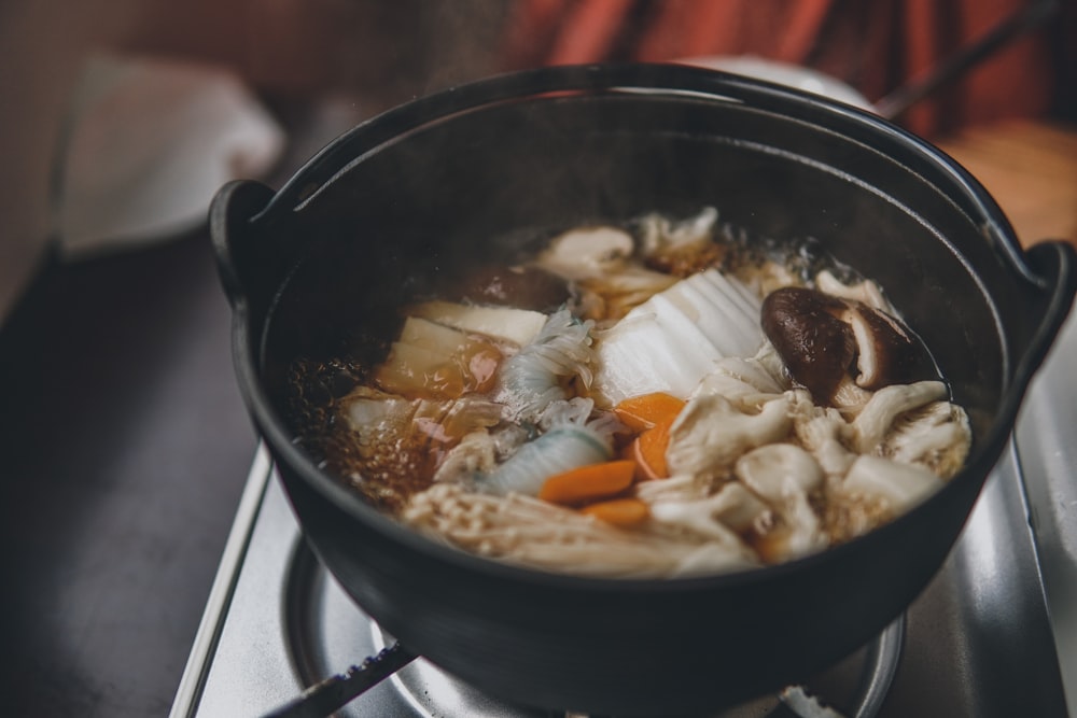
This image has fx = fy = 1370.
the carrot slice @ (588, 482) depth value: 39.4cm
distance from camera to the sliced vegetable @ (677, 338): 44.8cm
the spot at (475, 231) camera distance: 51.3cm
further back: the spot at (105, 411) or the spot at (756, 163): the spot at (105, 411)
